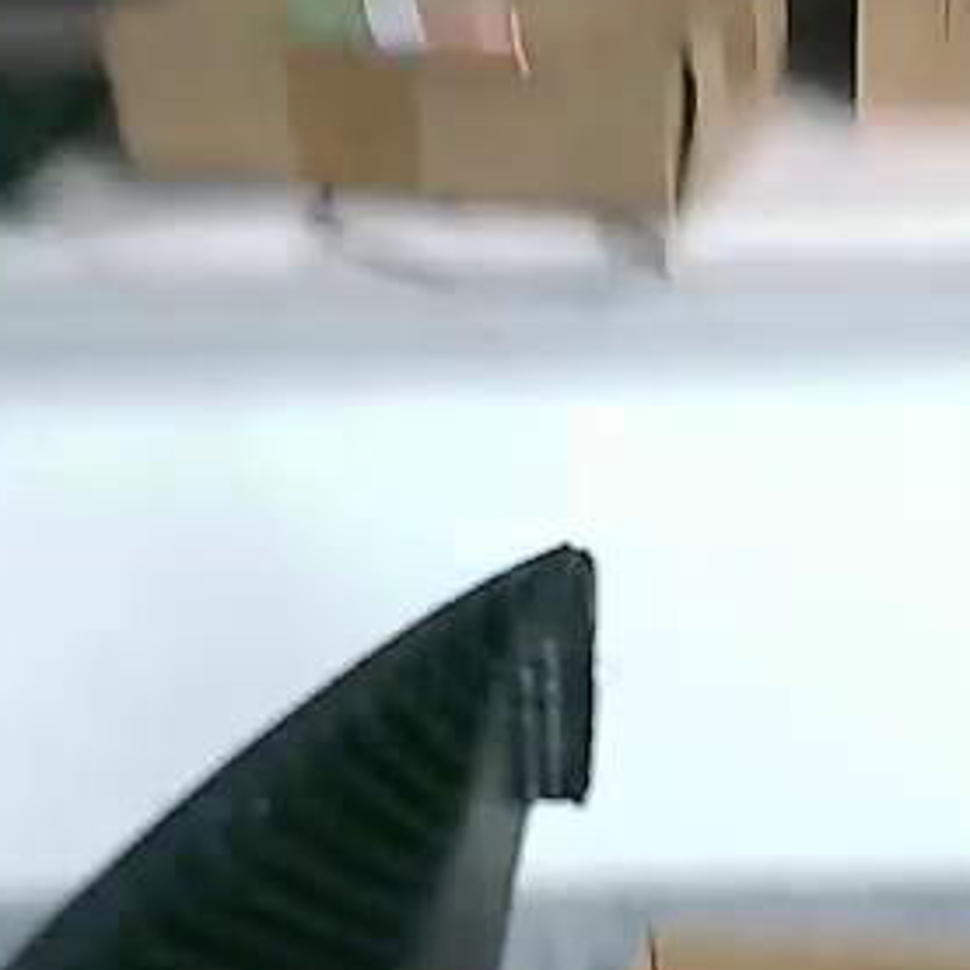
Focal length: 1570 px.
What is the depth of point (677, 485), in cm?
53.5
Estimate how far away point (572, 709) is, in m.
0.118
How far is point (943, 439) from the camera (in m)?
0.527
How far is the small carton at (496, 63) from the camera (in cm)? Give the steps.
Real span: about 20.2 cm
Edges: (101, 32), (775, 86)
Apparent span = sqrt((775 - 101)^2 + (86 - 32)^2) = 676 px
Distance from the camera = focal length * real span / apparent span = 1570 * 20.2 / 676 = 46.9 cm
